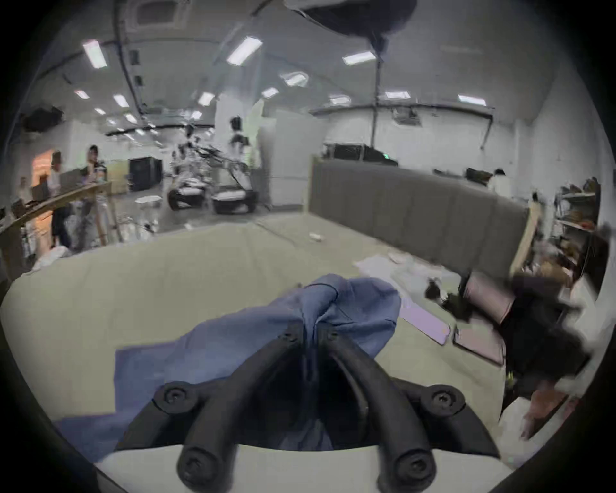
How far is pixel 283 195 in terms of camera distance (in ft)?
10.228

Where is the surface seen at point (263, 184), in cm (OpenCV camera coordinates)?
(-78.7, -109.4, 298.9)

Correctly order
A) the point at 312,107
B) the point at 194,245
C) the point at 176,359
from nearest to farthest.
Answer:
the point at 176,359 → the point at 194,245 → the point at 312,107

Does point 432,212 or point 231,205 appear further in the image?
point 231,205

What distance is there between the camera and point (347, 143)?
12.180 ft

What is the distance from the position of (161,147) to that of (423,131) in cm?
987.5

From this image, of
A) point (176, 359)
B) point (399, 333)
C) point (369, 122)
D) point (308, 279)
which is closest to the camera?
point (176, 359)

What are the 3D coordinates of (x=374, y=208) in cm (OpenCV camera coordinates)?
(29.5, -17.4, 77.6)

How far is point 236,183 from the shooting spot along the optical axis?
263.4 cm

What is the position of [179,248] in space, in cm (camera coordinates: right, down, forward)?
(-44.4, 0.5, 53.0)

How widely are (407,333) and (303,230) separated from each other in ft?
1.969

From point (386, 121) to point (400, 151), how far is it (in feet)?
4.394

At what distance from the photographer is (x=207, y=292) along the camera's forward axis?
0.370 meters

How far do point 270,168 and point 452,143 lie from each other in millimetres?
5767

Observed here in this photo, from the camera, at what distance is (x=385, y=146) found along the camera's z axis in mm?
5904

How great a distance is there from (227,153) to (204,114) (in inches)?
254.33

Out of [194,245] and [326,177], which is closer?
[194,245]

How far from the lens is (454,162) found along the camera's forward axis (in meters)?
4.213

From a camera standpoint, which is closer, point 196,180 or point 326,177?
point 326,177

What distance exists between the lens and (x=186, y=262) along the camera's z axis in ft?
1.527

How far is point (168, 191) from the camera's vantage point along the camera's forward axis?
247.3 centimetres

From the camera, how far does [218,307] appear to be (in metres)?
0.336

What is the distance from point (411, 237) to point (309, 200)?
2.075ft
